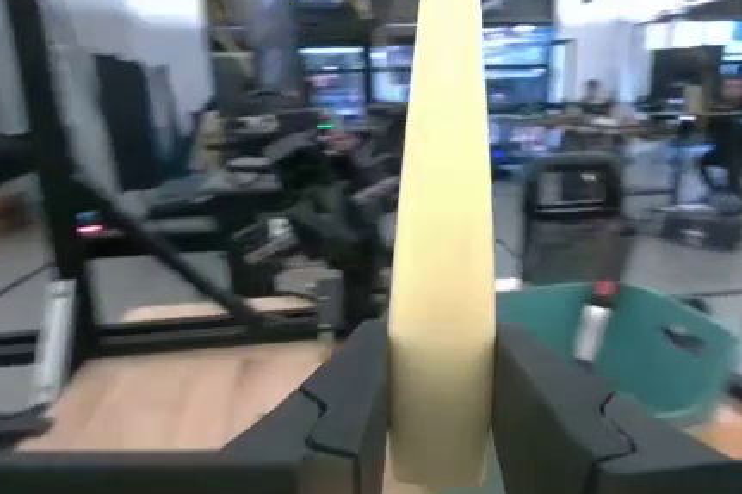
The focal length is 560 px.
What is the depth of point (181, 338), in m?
0.750
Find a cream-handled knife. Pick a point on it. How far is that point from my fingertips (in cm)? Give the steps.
Where the fingertips would meet: at (448, 344), depth: about 10.9 cm
Cream-handled knife: at (439, 178), depth: about 9.8 cm
Ahead = object depth - fingertip depth = 9.8 - 10.9 = -1.1 cm
Right of the fingertips: about -0.2 cm
Down from the fingertips: about -3.1 cm
Total distance = sqrt(ahead^2 + right^2 + down^2) = sqrt((-1.1)^2 + (-0.2)^2 + (-3.1)^2) = 3.3 cm
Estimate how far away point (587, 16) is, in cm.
507.6
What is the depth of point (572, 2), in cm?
506.8
